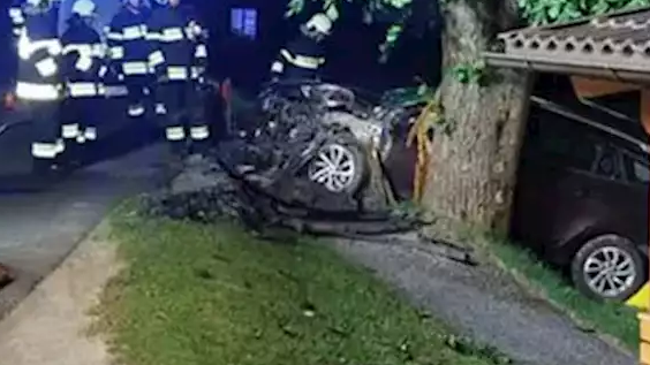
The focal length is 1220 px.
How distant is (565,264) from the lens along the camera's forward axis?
11.0 metres

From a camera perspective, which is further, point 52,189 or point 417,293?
point 52,189

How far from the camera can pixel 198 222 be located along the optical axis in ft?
32.6

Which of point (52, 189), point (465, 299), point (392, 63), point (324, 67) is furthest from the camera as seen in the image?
point (392, 63)

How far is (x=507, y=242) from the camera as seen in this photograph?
36.6 feet

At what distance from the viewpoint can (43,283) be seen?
8.04 m

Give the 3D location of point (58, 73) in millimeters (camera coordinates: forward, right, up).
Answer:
(12457, -2714, 1117)

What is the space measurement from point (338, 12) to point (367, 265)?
2.29 m

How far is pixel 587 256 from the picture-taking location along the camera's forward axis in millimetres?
10701

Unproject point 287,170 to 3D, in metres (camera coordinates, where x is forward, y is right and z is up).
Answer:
(11.82, -0.36, 0.11)

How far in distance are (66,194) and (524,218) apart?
4.39 m

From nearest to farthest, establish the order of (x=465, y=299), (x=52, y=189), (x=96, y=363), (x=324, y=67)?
(x=96, y=363)
(x=465, y=299)
(x=52, y=189)
(x=324, y=67)

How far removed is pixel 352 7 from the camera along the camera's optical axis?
72.1 ft

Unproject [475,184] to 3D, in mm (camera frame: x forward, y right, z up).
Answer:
(11132, 1377, -20)

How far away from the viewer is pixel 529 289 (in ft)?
33.9

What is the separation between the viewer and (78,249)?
9076 mm

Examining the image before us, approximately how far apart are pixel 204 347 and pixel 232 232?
325 centimetres

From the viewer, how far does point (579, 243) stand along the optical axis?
1089cm

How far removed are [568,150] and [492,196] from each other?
827 mm

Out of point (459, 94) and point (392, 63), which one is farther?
point (392, 63)

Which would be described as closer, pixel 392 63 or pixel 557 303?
pixel 557 303

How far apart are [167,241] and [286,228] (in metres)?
1.93

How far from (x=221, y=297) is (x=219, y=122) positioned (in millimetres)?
7537
